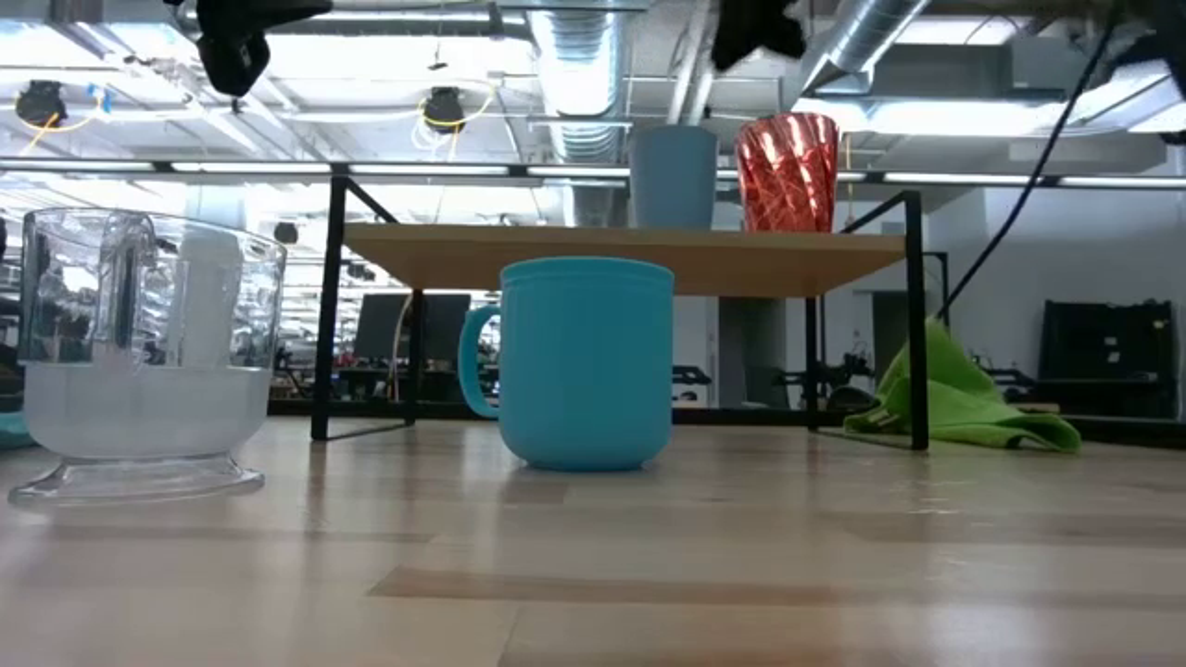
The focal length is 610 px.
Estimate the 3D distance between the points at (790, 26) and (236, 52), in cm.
50.4
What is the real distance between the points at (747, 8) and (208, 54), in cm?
43.5
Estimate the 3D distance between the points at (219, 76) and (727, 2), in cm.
42.4
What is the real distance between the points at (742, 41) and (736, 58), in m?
0.016
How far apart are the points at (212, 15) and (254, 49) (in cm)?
7.1
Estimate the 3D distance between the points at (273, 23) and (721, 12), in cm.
36.8
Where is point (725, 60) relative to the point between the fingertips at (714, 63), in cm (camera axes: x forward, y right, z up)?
0.3, 1.1, 0.5
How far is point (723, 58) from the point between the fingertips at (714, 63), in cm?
1.3
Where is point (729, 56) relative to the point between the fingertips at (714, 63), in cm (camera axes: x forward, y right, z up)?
0.2, 1.4, 0.8
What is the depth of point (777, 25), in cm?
56.0
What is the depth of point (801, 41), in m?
0.608
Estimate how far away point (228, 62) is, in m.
0.450
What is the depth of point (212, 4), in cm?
42.9
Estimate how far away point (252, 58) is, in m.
0.495
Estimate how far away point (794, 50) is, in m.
0.613
